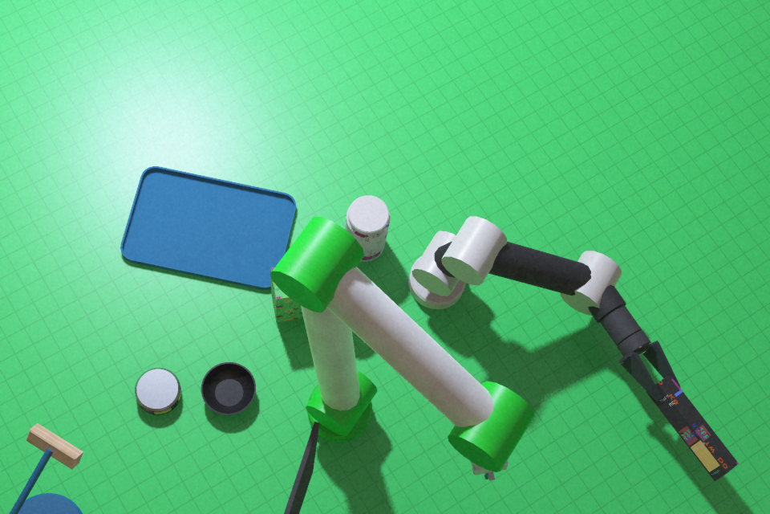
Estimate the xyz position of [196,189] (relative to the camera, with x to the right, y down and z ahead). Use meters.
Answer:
(-0.382, -0.138, 2.479)

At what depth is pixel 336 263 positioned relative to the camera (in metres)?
1.691

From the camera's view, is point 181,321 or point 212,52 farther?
point 212,52

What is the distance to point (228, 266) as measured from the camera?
242.4 cm

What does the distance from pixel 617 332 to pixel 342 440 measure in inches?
21.88

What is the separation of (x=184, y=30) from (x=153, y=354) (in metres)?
0.721

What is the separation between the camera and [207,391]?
7.592 ft

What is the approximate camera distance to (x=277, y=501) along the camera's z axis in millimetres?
2266

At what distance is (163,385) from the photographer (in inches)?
90.27

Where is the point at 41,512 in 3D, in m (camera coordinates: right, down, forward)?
(-0.621, 0.461, 2.206)

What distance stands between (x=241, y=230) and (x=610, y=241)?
2.479 ft

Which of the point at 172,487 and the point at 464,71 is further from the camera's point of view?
the point at 464,71

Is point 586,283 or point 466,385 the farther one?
point 586,283

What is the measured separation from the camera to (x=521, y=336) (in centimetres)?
242.4

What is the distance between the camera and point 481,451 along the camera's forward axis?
179.2cm

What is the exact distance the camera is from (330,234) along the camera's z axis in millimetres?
1698

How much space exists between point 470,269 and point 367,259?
0.322 meters
